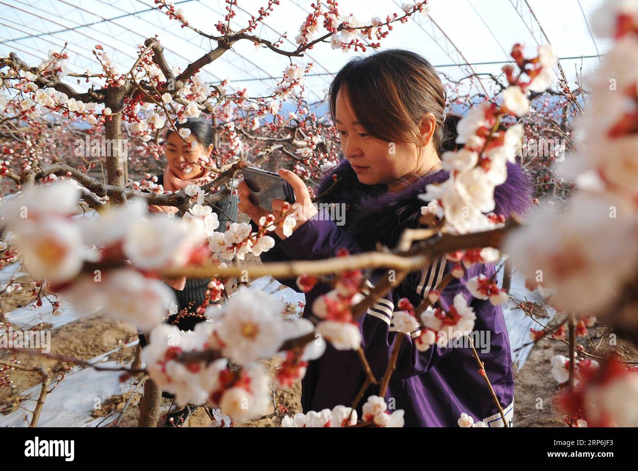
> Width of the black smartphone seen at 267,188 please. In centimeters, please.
Roughly 7.2 cm.
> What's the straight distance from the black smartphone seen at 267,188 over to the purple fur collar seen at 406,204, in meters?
Roughly 0.266 m.
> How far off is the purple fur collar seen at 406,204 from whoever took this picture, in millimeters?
Roughly 799 mm.
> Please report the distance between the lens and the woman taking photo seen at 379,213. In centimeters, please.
Roughly 82.9 cm.
